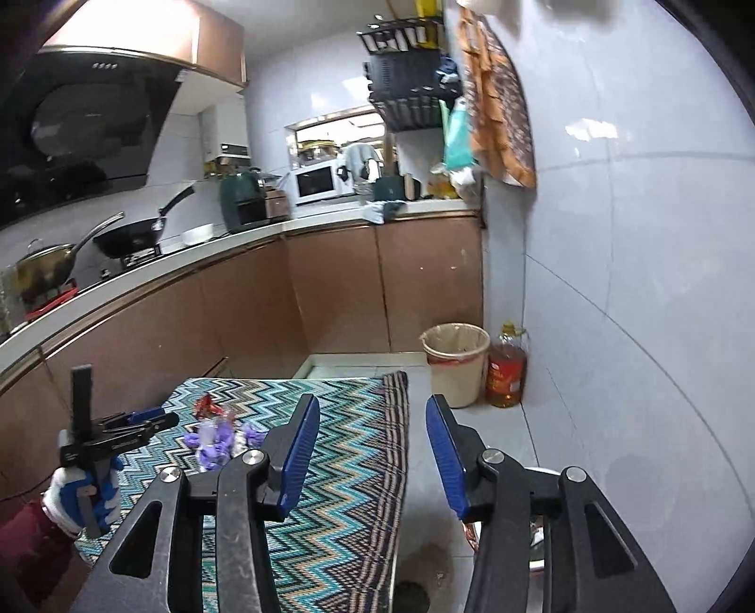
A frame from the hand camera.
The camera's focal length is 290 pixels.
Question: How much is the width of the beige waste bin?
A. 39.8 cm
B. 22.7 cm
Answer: B.

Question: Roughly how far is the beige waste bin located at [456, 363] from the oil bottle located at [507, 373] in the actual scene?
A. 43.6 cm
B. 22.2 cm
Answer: B.

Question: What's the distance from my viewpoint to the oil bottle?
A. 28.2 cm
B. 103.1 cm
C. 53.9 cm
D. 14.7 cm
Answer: B.

